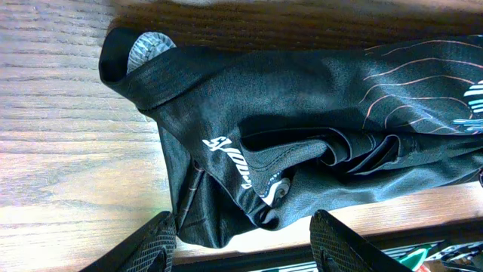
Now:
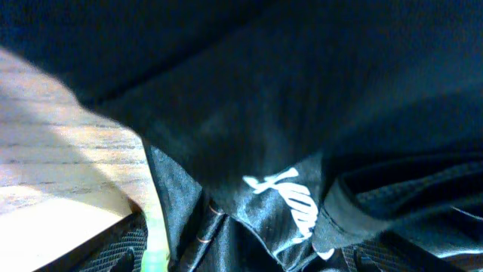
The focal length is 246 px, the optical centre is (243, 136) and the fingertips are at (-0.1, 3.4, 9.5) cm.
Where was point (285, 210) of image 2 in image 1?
[233, 165]
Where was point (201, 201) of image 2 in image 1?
[190, 166]
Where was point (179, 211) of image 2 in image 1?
[178, 173]
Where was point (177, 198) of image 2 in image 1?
[176, 163]
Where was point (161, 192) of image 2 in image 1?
[168, 156]
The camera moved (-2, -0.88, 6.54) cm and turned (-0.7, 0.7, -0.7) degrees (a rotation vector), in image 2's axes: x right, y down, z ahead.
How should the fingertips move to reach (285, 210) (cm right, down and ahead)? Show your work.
In image 1: (233, 165)
Lens distortion: small
Corrected for the turn = (233, 165) rotated by (0.7, -0.7, 0.7) degrees = (230, 162)
Disparity in x = 230 - 285 = -55 px
Pixels from centre = 230 - 243 = -13 px
Depth = (focal length × move right - pixels from centre × move ahead) / disparity = (246 × (-2) - (-13) × 6.54) / (-55) = (-492 - (-85.02)) / (-55) = -406.98 / (-55) = 7.4 cm
Right of the camera = (x - centre x) × depth / focal length = (285 - 243) × 7.4 / 246 = 1.3 cm
Down from the camera = (y - centre y) × depth / focal length = (210 - 136) × 7.4 / 246 = 2.2 cm
From the fingertips = (right, down, depth) - fingertips = (1.3, 2.2, 7.4) - (-0.1, 3.4, 9.5) = (1.4, -1.2, -2.1) cm
Would the fingertips close on that exact spot? no
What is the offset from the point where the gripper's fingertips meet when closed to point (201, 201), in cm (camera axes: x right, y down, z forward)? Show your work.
In image 1: (190, 166)
Lens distortion: small
Corrected for the turn = (190, 166) rotated by (0.7, -0.7, 0.7) degrees = (187, 162)
Disparity in y = 162 - 201 = -39 px
Pixels from centre = 162 - 136 = 26 px
Depth = (focal length × move down - pixels from centre × move ahead) / disparity = (246 × (-0.88) - 26 × 6.54) / (-39) = (-216.48 - 170.04) / (-39) = -386.52 / (-39) = 9.9 cm
Right of the camera = (x - centre x) × depth / focal length = (201 - 243) × 9.9 / 246 = -1.7 cm
Down from the camera = (y - centre y) × depth / focal length = (201 - 136) × 9.9 / 246 = 2.6 cm
From the fingertips = (right, down, depth) - fingertips = (-1.7, 2.6, 9.9) - (-0.1, 3.4, 9.5) = (-1.6, -0.8, 0.4) cm
Would the fingertips close on that exact spot? maybe
